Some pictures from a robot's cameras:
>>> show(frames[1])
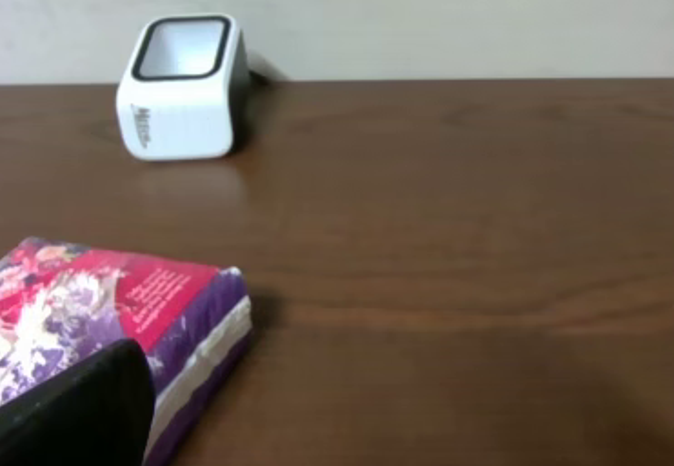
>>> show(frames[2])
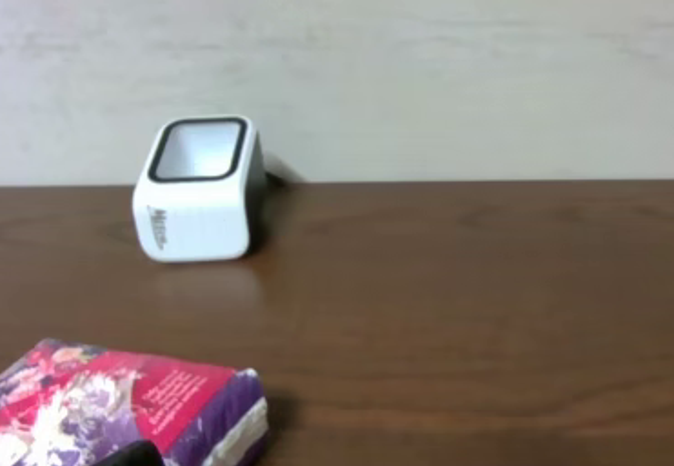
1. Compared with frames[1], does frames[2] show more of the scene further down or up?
up
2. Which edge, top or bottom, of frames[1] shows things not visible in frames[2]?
bottom
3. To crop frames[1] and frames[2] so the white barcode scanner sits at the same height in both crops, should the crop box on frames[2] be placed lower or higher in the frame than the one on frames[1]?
lower
